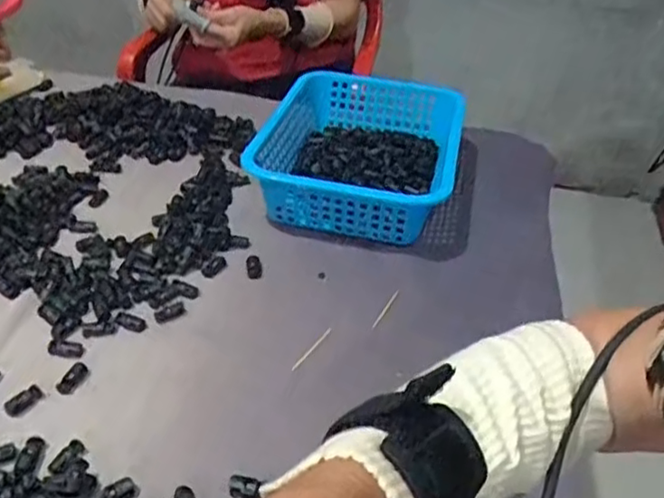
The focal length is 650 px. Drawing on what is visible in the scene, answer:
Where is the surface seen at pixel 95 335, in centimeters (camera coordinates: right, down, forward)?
(-20.6, 7.5, 56.7)

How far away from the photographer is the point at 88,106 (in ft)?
2.919

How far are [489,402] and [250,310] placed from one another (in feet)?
1.234

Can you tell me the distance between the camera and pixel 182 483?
1.490 feet

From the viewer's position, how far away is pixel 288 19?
41.85 inches

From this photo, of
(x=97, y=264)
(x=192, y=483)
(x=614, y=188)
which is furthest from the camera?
(x=614, y=188)

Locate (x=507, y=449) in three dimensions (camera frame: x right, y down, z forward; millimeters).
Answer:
(69, 78, 254)

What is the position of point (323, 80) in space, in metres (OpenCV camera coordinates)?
(-0.012, -0.227, 0.874)

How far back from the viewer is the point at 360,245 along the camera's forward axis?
70.3 centimetres

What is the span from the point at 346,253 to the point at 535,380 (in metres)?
0.425

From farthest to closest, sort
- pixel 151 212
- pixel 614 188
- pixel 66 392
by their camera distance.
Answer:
pixel 614 188 > pixel 151 212 > pixel 66 392

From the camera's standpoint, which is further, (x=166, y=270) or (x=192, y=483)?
(x=166, y=270)

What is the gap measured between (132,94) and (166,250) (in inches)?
13.85

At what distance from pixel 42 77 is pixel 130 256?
485 mm

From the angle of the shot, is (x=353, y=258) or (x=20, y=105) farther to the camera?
(x=20, y=105)

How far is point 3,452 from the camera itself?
459mm

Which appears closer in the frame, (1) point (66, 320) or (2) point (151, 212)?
(1) point (66, 320)

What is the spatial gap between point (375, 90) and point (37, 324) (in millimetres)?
525

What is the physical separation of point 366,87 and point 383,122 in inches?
2.18

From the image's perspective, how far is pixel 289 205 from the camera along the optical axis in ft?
2.278

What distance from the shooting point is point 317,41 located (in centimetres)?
114.4

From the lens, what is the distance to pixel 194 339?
22.77 inches

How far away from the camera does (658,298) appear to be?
245.6 cm
